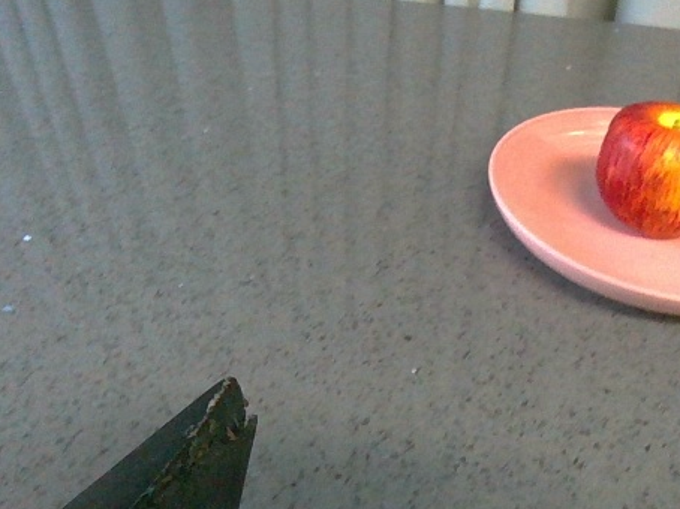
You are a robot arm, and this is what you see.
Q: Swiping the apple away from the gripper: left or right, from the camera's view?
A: right
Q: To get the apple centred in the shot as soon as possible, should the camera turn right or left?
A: right
